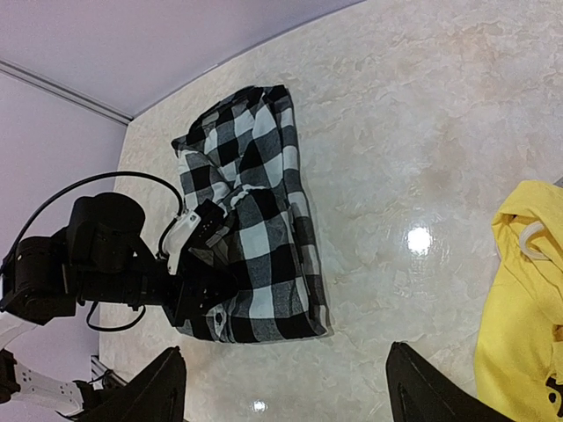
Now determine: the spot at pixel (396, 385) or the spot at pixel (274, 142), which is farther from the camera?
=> the spot at pixel (274, 142)
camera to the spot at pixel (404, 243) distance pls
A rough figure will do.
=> 301mm
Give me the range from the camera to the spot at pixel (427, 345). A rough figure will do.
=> 260mm
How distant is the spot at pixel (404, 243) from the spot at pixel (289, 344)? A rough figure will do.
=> 185mm
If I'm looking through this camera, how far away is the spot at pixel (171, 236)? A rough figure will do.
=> 330mm
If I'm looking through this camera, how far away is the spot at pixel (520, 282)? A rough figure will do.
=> 150mm
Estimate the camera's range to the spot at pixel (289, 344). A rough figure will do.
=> 351mm
